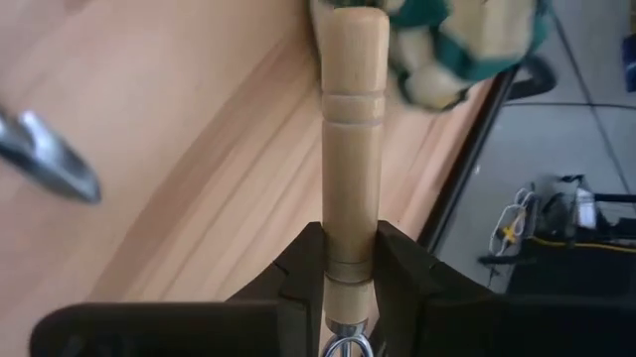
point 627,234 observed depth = 2572 millimeters
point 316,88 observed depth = 315 millimeters
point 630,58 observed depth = 3267 millimeters
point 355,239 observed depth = 96 millimeters
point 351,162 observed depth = 89 millimeters
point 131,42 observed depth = 230 millimeters
